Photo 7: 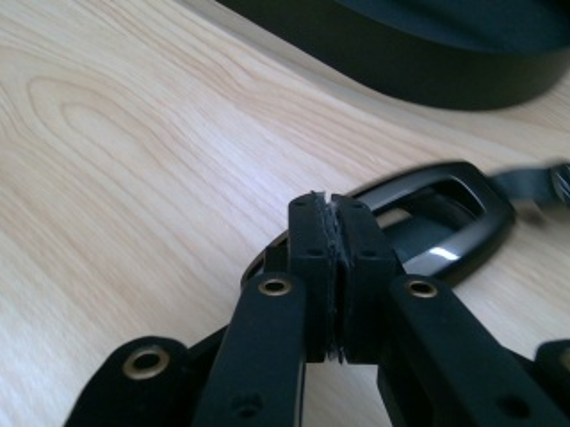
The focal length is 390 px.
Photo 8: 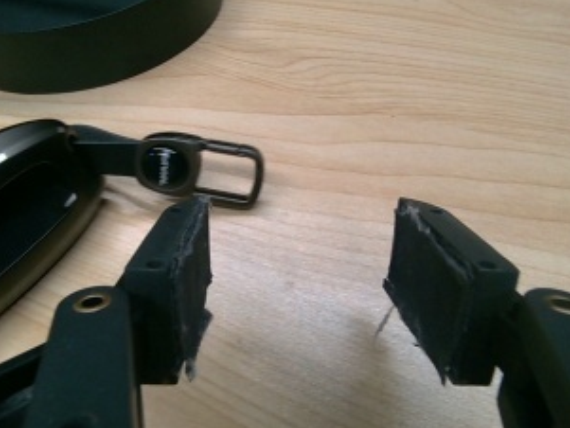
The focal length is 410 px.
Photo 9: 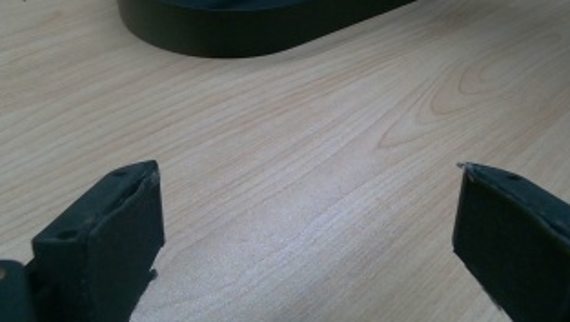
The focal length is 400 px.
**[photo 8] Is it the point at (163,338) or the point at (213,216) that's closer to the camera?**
the point at (163,338)

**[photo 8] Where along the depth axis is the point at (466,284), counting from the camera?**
7.2 centimeters

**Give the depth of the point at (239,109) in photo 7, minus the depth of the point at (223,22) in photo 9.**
-7.2 centimeters

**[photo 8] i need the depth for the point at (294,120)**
17.1 centimeters

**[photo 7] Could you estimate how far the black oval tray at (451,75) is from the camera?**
15.1 centimeters

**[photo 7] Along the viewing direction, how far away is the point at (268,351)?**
5.6 centimeters

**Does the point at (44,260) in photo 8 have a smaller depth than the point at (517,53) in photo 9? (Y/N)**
Y

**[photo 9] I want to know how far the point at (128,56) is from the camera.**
24.2 centimeters

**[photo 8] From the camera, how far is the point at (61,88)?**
17.9 centimeters

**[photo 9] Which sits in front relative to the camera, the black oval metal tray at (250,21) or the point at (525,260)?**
the point at (525,260)

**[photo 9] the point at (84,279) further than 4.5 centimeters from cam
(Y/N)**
Y

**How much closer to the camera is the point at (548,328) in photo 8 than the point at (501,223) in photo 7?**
5.8 centimeters

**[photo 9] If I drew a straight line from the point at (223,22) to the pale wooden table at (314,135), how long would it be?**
8.9 centimeters

